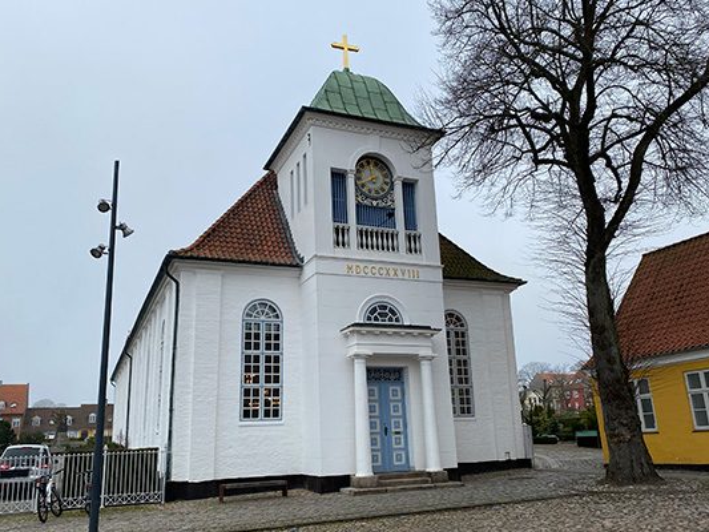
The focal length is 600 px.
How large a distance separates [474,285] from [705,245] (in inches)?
277

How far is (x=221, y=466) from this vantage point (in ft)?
47.8

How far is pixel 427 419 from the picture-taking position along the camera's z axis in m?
15.5

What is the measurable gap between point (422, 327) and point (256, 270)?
475 centimetres

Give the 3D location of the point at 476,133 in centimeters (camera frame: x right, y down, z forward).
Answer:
(303, -328, 1483)

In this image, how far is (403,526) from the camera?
9475mm

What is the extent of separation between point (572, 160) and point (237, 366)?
987 cm

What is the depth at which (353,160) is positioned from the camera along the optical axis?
17.1 metres

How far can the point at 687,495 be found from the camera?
440 inches

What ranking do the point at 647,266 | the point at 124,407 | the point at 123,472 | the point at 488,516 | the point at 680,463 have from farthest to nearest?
the point at 124,407 > the point at 647,266 > the point at 680,463 > the point at 123,472 > the point at 488,516

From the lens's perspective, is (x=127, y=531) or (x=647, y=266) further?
(x=647, y=266)

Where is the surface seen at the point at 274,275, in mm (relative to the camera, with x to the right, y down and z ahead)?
(-2212, 276, 16546)

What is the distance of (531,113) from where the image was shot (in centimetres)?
1461

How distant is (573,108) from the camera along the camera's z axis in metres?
14.2

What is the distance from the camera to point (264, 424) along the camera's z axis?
15.3 meters

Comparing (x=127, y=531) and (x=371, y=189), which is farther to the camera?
(x=371, y=189)

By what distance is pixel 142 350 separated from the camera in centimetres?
2507

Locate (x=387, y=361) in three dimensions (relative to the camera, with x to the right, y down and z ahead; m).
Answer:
(0.88, 2.52, 15.87)

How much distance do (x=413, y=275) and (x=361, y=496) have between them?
6193 millimetres

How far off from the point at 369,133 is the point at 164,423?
9784mm

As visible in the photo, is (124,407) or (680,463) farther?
(124,407)

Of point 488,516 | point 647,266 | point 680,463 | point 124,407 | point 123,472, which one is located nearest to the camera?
point 488,516

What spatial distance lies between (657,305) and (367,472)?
10.8m
